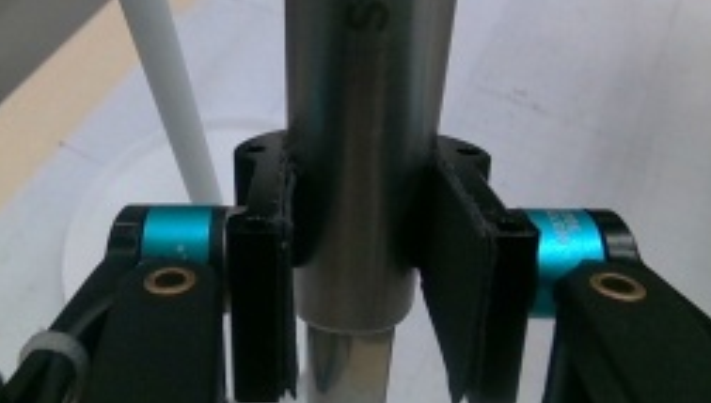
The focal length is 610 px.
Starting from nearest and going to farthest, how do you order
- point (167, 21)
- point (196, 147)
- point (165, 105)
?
point (167, 21) → point (165, 105) → point (196, 147)

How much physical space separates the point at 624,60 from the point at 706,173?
0.376 ft

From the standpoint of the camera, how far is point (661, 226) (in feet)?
1.437

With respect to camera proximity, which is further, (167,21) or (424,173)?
(167,21)

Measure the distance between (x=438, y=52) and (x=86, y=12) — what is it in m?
1.651

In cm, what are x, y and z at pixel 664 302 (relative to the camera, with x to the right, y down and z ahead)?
(3.3, 1.1, 7.0)

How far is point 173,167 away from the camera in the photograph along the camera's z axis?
435mm

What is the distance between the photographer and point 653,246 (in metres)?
0.430

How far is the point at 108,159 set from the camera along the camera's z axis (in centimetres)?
45.0

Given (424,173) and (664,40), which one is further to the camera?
(664,40)

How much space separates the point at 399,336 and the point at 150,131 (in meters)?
0.243

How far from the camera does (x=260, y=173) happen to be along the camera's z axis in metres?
0.086

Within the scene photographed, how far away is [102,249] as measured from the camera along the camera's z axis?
1.306 feet

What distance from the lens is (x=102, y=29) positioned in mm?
531

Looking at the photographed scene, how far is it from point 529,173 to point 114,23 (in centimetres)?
38.3

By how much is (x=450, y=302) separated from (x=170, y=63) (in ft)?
0.686

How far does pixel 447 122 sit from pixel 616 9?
0.205 m

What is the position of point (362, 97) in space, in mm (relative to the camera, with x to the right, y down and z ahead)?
(1, -13, 78)

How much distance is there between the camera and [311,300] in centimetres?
10.0

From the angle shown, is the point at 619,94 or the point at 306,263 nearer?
the point at 306,263

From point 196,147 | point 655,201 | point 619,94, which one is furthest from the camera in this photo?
point 619,94

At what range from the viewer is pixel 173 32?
0.249 meters

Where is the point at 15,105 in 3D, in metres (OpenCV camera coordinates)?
(-0.288, -0.081, 0.488)
